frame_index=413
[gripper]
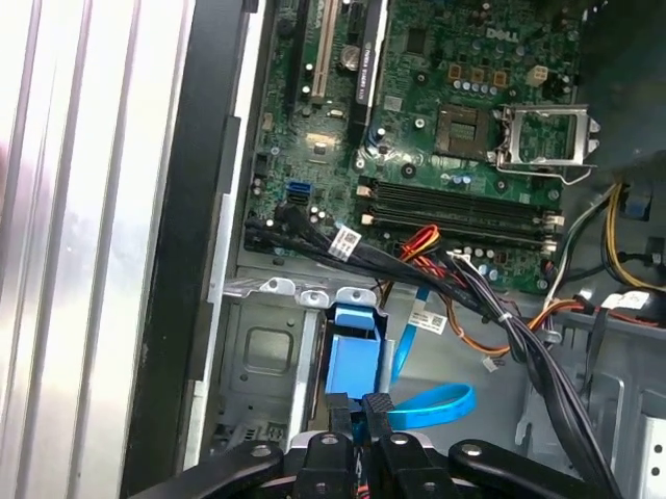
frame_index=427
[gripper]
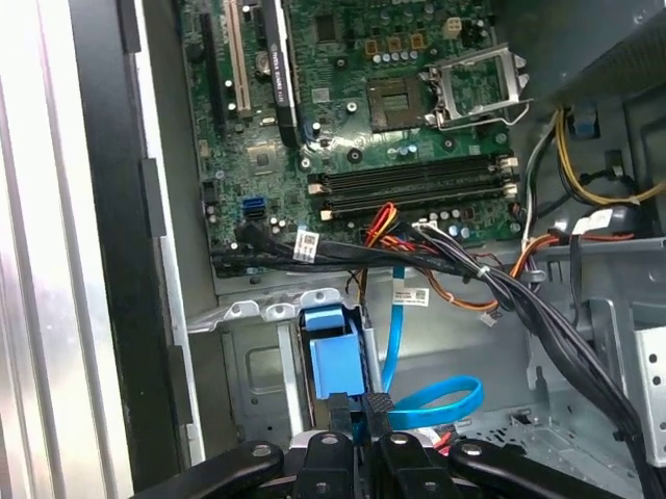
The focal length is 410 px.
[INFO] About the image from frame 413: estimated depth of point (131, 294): 33 centimeters
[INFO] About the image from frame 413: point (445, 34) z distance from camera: 33 centimeters
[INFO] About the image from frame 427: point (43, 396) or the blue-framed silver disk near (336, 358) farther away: point (43, 396)
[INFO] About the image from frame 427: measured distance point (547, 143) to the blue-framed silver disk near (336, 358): 25 centimeters
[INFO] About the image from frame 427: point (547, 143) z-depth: 32 centimeters
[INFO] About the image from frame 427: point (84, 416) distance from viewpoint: 33 centimeters
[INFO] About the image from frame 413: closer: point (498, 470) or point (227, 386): point (498, 470)
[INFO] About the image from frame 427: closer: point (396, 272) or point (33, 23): point (396, 272)
